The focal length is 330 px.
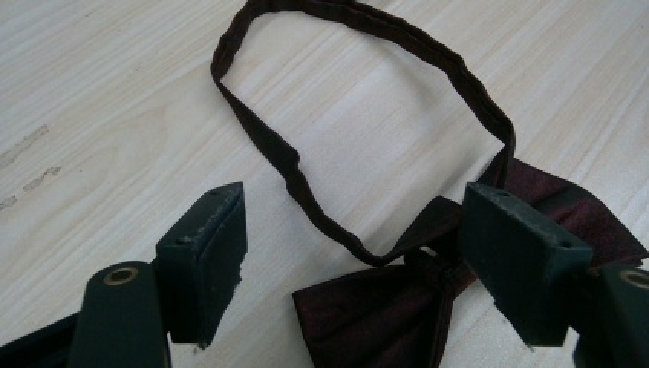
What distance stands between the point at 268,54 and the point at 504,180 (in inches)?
5.21

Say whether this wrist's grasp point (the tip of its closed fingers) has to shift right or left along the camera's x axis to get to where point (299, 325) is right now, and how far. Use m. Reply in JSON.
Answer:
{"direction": "left", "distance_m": 0.020}

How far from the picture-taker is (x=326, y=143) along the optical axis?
0.16 meters

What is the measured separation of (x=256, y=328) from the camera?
0.13 meters

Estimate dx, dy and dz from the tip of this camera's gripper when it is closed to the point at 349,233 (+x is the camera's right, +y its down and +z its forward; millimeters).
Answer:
(1, 13, 27)

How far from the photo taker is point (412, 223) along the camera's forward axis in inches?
5.52

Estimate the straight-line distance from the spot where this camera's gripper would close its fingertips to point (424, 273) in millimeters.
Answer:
36

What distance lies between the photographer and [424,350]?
0.12m

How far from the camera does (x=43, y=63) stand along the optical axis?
0.19 metres

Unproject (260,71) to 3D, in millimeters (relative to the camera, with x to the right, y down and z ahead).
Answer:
(-34, -60, 177)

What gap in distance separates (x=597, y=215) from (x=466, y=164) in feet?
0.17

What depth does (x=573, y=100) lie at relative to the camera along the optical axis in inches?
6.33

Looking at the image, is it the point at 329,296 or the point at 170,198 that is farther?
the point at 170,198

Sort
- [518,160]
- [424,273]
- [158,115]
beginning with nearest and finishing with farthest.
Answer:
[424,273] → [518,160] → [158,115]

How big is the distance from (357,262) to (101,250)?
112 millimetres

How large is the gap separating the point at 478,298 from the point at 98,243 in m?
0.16

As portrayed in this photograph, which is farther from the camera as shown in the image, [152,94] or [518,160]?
[152,94]

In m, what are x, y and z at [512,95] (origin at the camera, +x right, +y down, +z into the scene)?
(0.093, -0.044, 0.164)

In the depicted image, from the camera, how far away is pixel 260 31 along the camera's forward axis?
18.7 centimetres

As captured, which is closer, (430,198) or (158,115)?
(430,198)

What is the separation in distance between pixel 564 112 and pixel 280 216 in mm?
143

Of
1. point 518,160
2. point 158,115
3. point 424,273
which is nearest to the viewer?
point 424,273

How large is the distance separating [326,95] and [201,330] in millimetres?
127

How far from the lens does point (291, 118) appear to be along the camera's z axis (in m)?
0.17

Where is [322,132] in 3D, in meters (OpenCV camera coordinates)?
(-0.001, -0.025, 0.161)

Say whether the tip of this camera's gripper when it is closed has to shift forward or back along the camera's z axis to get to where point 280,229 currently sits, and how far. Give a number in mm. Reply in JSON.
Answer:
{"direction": "forward", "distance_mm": 31}

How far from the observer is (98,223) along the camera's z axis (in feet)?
0.49
